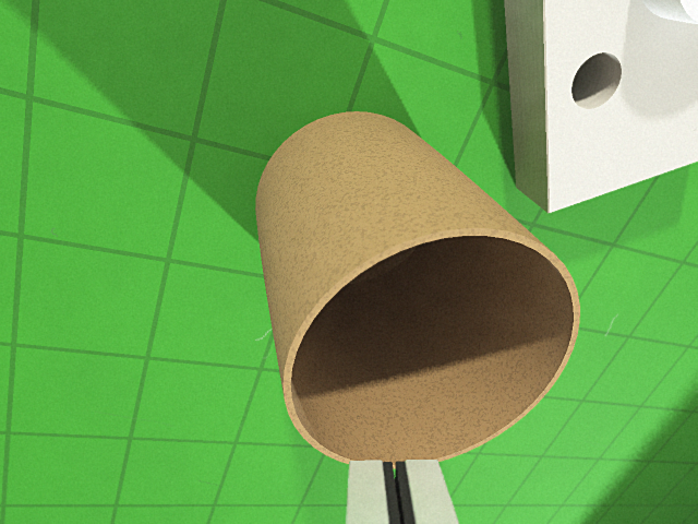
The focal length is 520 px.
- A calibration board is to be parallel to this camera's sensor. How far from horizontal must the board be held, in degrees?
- roughly 34°
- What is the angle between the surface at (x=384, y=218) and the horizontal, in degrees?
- roughly 90°
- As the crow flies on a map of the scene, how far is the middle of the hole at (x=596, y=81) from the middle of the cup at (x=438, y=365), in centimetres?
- roughly 9.7 centimetres
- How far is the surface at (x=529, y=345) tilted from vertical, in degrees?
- roughly 0°
